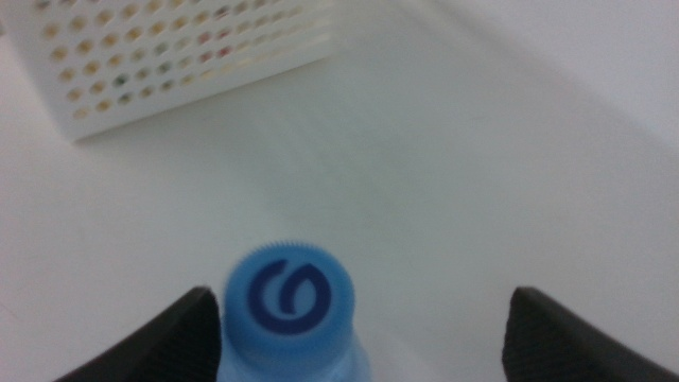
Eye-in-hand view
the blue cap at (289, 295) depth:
118 mm
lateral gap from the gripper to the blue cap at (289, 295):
left by 19 mm
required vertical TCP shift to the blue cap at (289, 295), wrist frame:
up by 6 mm
